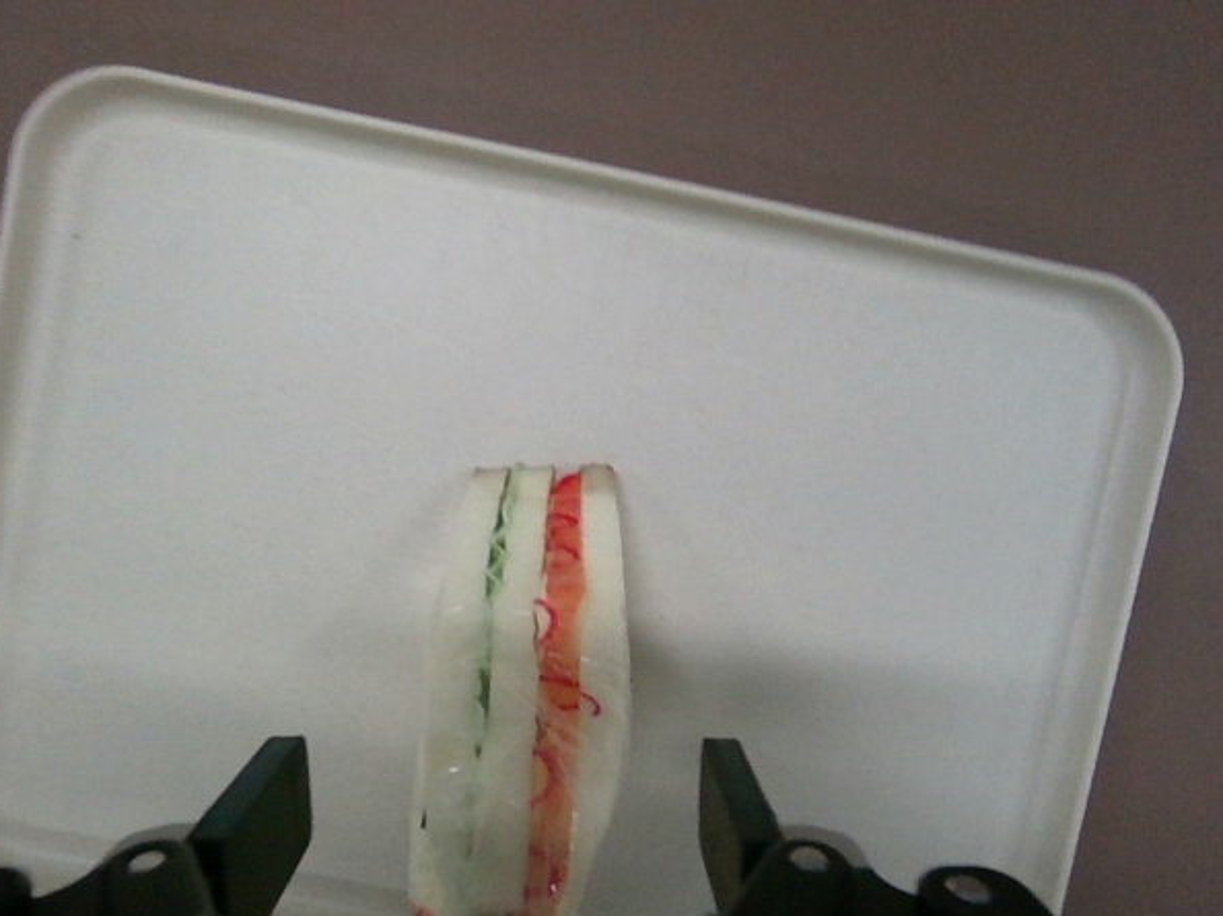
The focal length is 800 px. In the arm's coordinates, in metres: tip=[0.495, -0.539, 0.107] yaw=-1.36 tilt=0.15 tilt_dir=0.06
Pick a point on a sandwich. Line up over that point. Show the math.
Sandwich: pixel (523, 700)
Where the gripper would land: (516, 717)
Offset right in the picture ≈ 0.002 m
Offset up in the picture ≈ 0.004 m
Picture right, in the arm's axes = (cos(yaw), sin(yaw)) = (cos(-1.36), sin(-1.36)) = (0.209, -0.978)
Picture up, in the arm's axes = (-sin(yaw), cos(yaw)) = (0.978, 0.209)
Move = offset right × picture right + offset up × picture up = 0.002 × (0.209, -0.978) + 0.004 × (0.978, 0.209) = (0.004, -0.001) m
Target = tip + move = (0.495, -0.539) + (0.004, -0.001) = (0.499, -0.540) m
Length of the move = √(0.004² + (-0.001)²) = 0.004 m
Lined up before the move (within 0.02 m)? 0.004 < 0.02, so yes
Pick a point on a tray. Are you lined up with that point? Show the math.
Tray: pixel (215, 412)
Where the gripper would land: (516, 717)
Offset right in the picture ≈ -0.100 m
Offset up in the picture ≈ 0.082 m
Picture right, in the arm's axes = (cos(yaw), sin(yaw)) = (cos(-1.36), sin(-1.36)) = (0.209, -0.978)
Picture up, in the arm's axes = (-sin(yaw), cos(yaw)) = (0.978, 0.209)
Move = offset right × picture right + offset up × picture up = -0.100 × (0.209, -0.978) + 0.082 × (0.978, 0.209) = (0.059, 0.115) m
Target = tip + move = (0.495, -0.539) + (0.059, 0.115) = (0.554, -0.424) m
Length of the move = √(0.059² + 0.115²) = 0.129 m
Lined up (within 0.02 m)? 0.129 ≥ 0.02, so no
